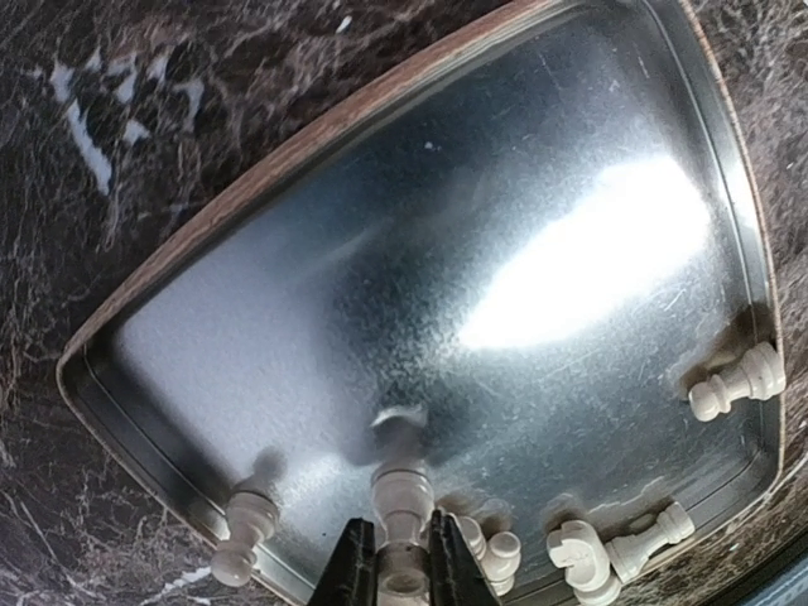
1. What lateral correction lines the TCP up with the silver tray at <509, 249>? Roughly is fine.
2 cm to the right
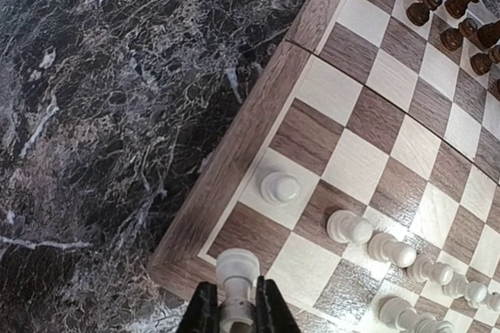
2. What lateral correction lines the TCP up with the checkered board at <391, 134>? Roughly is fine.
9 cm to the right
